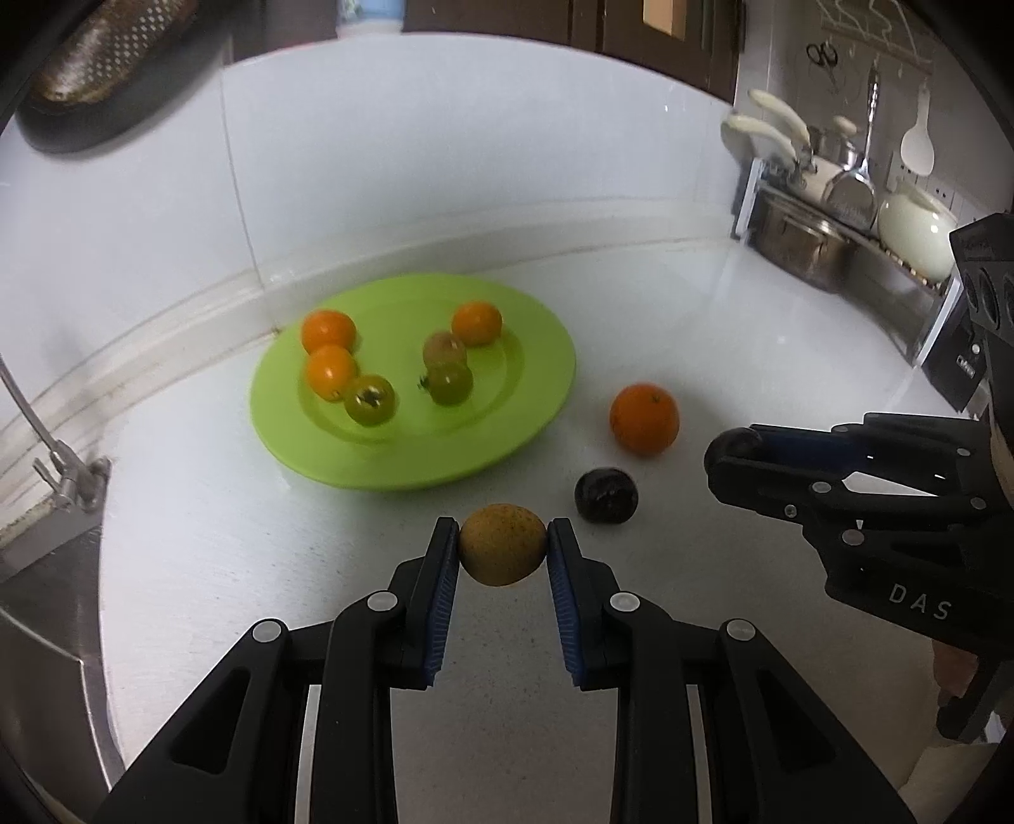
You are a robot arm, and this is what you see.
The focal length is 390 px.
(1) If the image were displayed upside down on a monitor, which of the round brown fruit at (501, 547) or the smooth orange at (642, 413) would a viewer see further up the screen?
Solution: the round brown fruit
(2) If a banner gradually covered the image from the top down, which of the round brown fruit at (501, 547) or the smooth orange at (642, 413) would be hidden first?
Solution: the smooth orange
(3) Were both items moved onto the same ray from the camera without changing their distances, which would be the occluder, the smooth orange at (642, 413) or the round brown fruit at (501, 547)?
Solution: the round brown fruit
